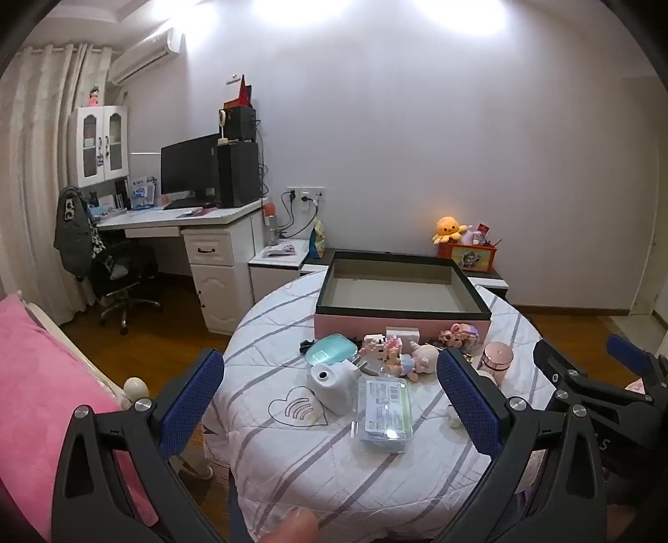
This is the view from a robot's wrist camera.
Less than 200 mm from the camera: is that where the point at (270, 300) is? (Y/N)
N
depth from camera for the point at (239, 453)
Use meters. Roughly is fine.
0.23 m
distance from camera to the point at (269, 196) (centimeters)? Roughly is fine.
161 cm
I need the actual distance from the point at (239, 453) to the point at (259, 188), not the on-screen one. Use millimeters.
1512 mm
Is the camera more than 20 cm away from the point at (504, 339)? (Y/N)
Y
